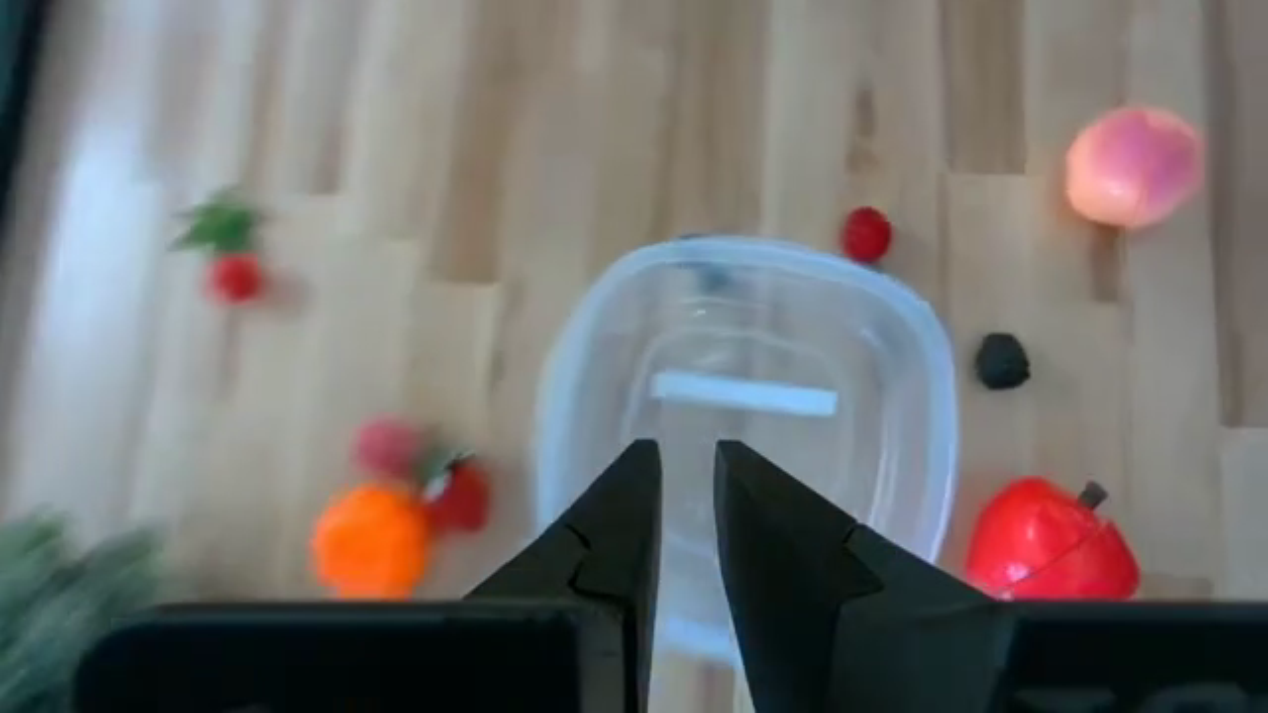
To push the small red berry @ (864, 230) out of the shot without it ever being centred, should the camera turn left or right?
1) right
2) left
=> 2
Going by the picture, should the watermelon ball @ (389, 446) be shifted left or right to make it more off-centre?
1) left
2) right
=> 1
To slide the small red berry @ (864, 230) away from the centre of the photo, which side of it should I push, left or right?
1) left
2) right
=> 1
